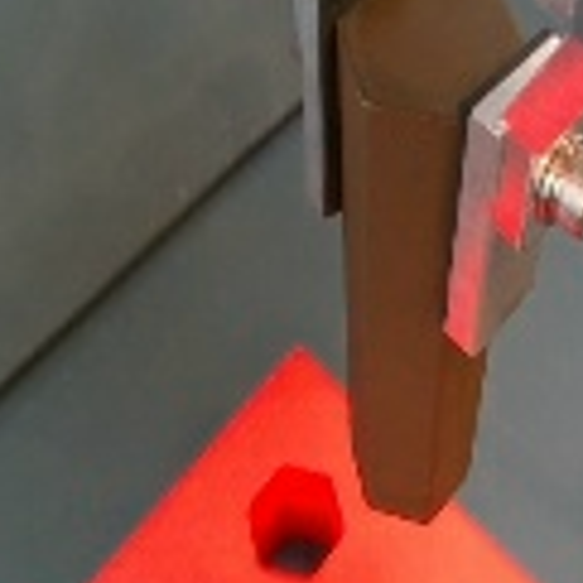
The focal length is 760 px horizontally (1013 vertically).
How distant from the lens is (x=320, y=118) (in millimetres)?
148

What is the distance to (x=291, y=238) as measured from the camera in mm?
408

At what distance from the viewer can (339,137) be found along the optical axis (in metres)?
0.151

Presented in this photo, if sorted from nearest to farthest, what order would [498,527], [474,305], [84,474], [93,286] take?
[474,305], [498,527], [84,474], [93,286]

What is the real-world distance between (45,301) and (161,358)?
58 millimetres

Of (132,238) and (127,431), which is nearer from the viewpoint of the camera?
(127,431)

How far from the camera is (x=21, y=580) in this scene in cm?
32.6

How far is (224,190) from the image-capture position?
0.426 metres

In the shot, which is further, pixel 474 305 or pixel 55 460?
pixel 55 460

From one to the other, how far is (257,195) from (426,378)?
273mm

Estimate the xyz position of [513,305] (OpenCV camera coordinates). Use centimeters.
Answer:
(4.3, 0.2, 14.5)

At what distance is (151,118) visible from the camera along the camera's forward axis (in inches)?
15.87

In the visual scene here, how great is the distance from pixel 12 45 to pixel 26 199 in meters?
0.052

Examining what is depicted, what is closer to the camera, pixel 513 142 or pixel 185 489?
pixel 513 142

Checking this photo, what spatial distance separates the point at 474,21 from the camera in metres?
0.137

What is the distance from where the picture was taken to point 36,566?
1.077 ft

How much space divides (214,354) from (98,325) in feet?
0.196

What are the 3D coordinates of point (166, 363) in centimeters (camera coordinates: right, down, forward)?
(-6.0, 2.7, 37.4)

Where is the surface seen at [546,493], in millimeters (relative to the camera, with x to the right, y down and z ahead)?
(117, 70, 333)

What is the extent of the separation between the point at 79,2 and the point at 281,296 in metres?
0.142

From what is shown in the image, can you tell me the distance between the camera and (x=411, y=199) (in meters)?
0.135

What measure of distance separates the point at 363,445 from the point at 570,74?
92 millimetres

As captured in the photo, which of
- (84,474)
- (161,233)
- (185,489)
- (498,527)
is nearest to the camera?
(185,489)
